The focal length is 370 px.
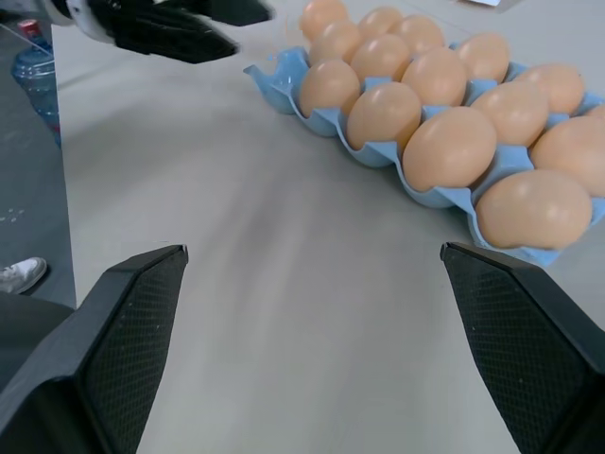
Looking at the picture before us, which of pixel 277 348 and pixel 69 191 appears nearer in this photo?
pixel 277 348

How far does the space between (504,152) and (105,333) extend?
202mm

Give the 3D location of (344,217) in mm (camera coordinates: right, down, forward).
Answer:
(27, -5, 215)

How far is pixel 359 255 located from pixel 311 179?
67 millimetres

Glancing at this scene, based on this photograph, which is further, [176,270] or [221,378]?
[221,378]

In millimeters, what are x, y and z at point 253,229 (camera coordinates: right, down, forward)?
(-25, 2, 213)

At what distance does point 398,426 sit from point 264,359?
6.0cm

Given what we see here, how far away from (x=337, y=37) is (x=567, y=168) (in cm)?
18.3

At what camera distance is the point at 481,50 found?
0.251m

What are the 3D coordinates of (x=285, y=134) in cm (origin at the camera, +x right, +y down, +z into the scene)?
(-0.9, -6.7, 27.2)

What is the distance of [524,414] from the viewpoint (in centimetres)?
6.8

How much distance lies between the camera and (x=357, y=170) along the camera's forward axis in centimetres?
24.1

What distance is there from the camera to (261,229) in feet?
0.696

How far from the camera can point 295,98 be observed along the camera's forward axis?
0.258 m

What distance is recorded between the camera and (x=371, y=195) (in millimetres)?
225

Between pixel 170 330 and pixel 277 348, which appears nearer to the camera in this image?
pixel 170 330

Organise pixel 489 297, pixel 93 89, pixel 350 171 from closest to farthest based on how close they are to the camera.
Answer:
pixel 489 297 < pixel 350 171 < pixel 93 89

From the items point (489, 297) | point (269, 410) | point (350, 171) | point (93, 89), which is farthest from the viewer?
point (93, 89)

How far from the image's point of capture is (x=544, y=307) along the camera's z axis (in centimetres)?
6.5

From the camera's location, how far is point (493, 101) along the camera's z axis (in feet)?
0.683

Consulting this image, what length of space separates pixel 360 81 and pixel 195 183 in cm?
13.4

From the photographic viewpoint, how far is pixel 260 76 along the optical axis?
276mm

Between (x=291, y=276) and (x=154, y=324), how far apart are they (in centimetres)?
11.4
